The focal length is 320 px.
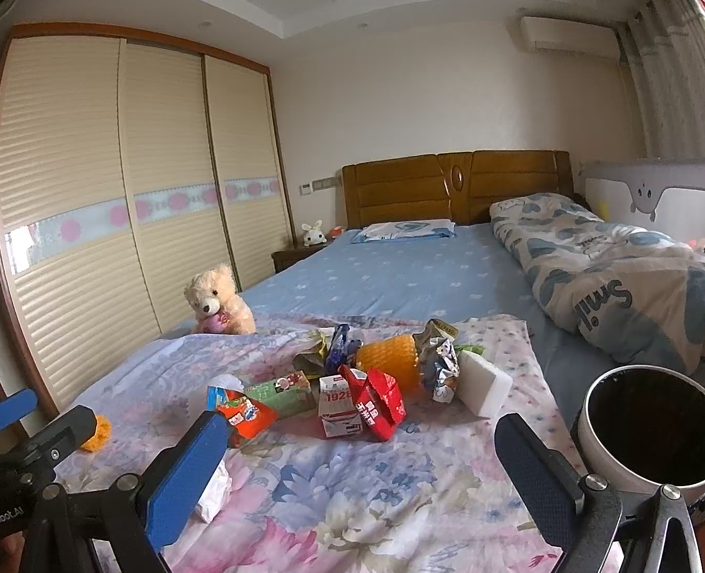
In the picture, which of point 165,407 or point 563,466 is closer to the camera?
point 563,466

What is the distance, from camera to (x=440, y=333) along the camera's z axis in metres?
0.447

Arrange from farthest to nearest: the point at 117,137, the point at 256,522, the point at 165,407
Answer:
the point at 117,137 → the point at 165,407 → the point at 256,522

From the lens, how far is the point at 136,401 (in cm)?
44.1

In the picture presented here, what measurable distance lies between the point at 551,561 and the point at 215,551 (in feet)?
0.862

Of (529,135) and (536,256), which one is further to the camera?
(529,135)

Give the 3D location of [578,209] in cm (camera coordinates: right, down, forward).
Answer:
(138.7, -52.0, 159.0)

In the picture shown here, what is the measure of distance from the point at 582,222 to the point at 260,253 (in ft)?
7.256

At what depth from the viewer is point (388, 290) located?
3.482ft

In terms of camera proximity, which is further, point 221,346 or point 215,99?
point 215,99

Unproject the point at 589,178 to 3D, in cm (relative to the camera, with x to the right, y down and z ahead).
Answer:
(154.4, -76.4, 160.7)

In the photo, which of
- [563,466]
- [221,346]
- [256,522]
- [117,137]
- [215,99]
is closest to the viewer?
[563,466]

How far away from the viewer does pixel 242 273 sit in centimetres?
227.5

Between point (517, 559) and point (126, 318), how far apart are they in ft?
5.762

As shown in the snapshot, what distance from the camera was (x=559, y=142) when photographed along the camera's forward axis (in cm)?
185.1

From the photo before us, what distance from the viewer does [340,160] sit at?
99.44 inches

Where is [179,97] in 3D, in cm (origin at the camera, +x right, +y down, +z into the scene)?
(-112.9, -128.1, 162.5)

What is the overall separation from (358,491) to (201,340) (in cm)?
55.6

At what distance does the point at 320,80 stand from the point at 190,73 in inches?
44.64

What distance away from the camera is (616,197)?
124.7 cm

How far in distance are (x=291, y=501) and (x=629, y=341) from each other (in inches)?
21.65

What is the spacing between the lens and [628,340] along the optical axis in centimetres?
38.3

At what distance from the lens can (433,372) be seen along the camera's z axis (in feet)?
1.057
